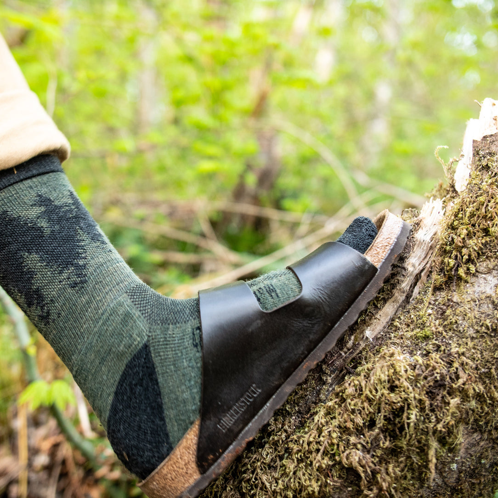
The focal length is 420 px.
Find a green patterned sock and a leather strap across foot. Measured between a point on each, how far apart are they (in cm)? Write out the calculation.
Green patterned sock: pixel (94, 305), depth: about 29.9 cm
Leather strap across foot: pixel (267, 340), depth: about 29.3 cm
Offset across the image: about 12.5 cm
Depth offset = 29.9 - 29.3 = 0.6 cm
Total distance = sqrt(offset across the image^2 + depth offset^2) = sqrt(12.5^2 + 0.6^2) = 12.5 cm
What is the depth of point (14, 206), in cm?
29.8
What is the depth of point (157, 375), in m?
0.299
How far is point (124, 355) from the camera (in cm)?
29.9
